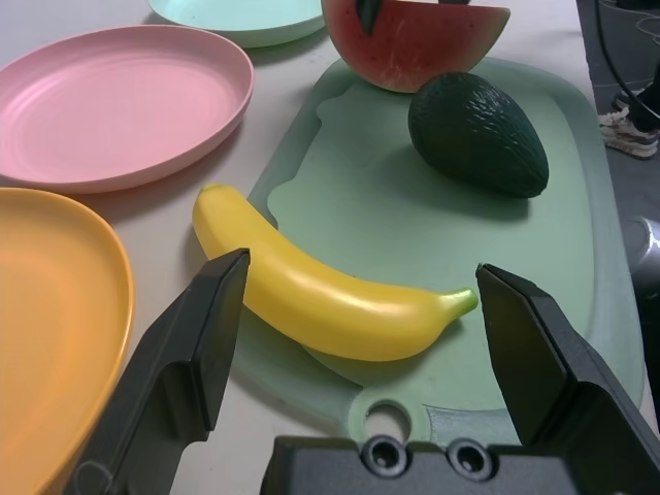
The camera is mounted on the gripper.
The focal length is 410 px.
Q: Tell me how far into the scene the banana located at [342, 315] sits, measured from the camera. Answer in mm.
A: 170mm.
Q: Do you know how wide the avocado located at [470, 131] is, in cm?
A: 5.6cm.
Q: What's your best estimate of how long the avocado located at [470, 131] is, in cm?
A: 8.3cm.
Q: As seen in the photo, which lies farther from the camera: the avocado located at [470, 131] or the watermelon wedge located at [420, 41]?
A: The watermelon wedge.
